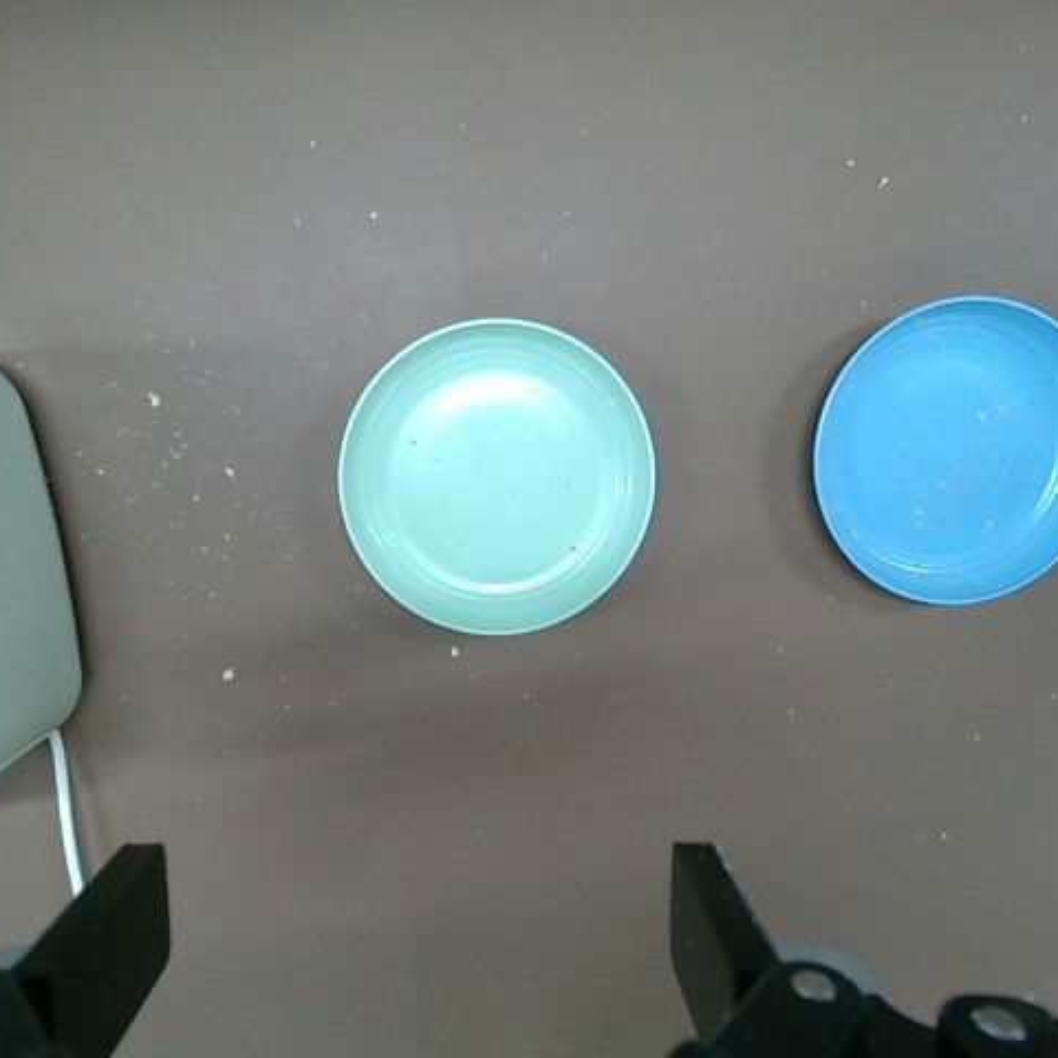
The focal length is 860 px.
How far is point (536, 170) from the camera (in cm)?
53.5
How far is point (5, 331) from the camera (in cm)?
53.5
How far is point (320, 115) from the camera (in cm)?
52.5
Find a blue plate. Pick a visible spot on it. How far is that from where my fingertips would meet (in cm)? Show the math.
Where the fingertips would meet: pixel (423, 861), depth ≈ 16.4 cm
Blue plate: pixel (966, 435), depth ≈ 56.1 cm
Forward = object depth − fingertip depth = 56.1 − 16.4 = 39.7 cm
Right of the fingertips ≈ 33.5 cm
Down from the fingertips ≈ -13.1 cm
Straight-line distance = √(forward² + right² + down²) = √(39.7² + 33.5² + (-13.1)²) = 53.6 cm
